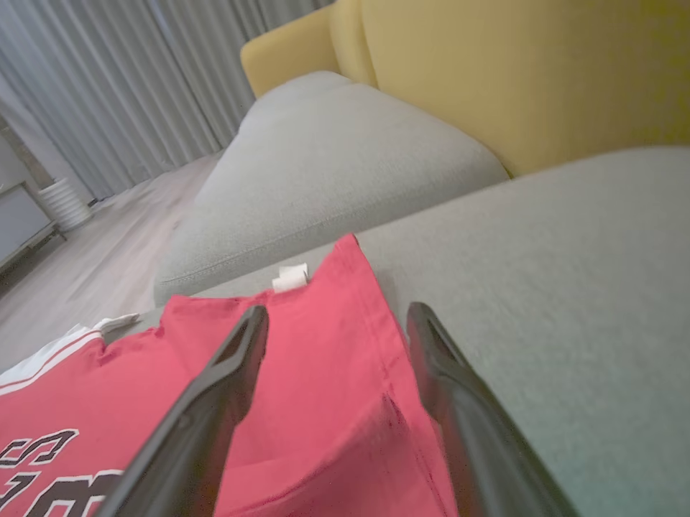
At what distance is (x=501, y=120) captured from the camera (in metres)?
0.51

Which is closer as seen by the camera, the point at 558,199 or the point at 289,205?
the point at 558,199

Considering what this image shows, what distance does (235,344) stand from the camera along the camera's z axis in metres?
0.09

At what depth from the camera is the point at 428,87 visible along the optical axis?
0.76m

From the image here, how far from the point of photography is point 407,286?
0.762ft

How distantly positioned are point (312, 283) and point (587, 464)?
0.616ft

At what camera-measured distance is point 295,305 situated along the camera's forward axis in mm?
251

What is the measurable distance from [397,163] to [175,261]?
36.1cm

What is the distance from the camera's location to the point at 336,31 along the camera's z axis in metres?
1.93

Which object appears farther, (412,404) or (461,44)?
(461,44)

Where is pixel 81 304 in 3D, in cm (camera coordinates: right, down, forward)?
(-112.0, 19.5, 144.1)

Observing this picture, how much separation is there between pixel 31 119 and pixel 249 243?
3900mm

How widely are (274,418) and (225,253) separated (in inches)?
14.57

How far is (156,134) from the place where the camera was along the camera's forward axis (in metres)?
3.32

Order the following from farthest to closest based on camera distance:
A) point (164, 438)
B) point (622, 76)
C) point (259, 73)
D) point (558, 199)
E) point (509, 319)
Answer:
point (259, 73) > point (622, 76) > point (558, 199) > point (509, 319) > point (164, 438)

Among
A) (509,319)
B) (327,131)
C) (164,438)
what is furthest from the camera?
(327,131)

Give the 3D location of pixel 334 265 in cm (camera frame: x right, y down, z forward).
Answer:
(-0.8, 0.5, 25.2)

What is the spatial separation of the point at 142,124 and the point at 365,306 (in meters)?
3.80

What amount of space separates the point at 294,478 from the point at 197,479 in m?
0.08

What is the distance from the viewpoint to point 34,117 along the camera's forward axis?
10.219 feet

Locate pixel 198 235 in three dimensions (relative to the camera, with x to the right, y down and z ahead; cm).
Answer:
(-22.8, -3.6, 54.9)

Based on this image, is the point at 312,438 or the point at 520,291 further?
the point at 520,291

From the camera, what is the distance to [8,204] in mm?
2190
